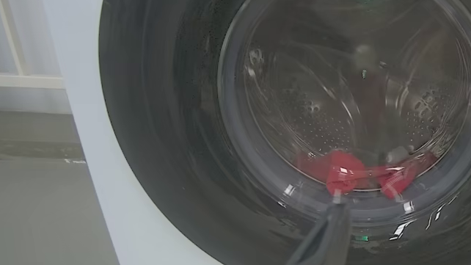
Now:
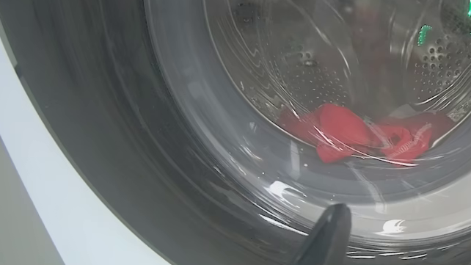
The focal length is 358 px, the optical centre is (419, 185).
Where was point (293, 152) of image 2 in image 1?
[309, 186]
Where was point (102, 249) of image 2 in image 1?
out of view
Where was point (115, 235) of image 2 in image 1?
[169, 255]
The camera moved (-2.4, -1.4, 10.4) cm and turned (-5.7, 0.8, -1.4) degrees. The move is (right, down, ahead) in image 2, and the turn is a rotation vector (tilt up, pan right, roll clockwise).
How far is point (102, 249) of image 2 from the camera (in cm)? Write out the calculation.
Match in image 1: out of view, so can't triangulate
Depth by eye ≈ 36.0 cm
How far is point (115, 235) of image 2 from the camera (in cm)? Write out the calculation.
Match in image 1: (169, 255)
Lens distortion: too large to triangulate
Depth by eye ≈ 35.2 cm
